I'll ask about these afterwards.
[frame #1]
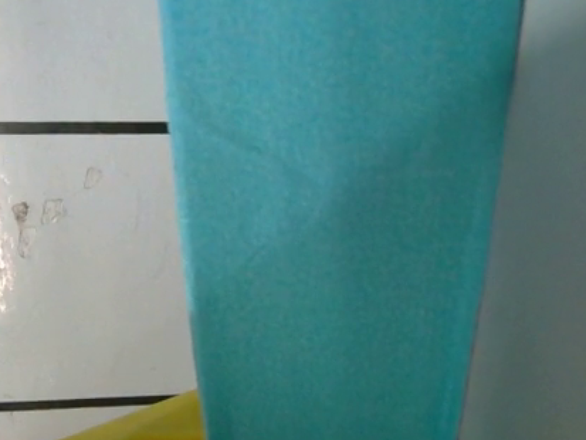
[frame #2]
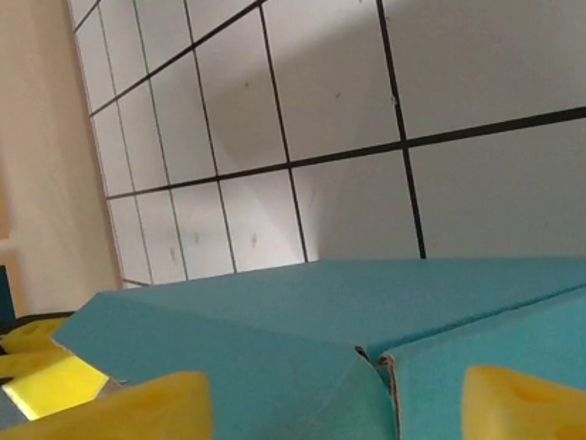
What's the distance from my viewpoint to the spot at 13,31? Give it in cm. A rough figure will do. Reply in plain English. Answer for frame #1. I'd estimate 17 cm.
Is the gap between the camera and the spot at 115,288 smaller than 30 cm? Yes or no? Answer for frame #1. yes
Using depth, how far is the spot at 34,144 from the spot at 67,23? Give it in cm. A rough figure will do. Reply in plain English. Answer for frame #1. Roughly 4 cm.
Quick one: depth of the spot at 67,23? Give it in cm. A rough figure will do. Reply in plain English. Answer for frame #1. I'd say 17 cm.
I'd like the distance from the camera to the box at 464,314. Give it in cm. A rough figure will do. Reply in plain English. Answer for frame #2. 13 cm, roughly.
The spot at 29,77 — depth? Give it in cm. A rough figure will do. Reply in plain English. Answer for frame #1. Somewhere near 17 cm.
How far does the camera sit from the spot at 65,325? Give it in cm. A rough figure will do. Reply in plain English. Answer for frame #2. That's 25 cm.
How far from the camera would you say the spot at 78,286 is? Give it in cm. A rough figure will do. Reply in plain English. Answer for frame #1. The camera is 19 cm from the spot at 78,286.
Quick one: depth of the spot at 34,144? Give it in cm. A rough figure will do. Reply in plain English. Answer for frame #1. The depth is 18 cm.
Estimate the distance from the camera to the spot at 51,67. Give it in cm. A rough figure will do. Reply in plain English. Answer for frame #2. Roughly 74 cm.
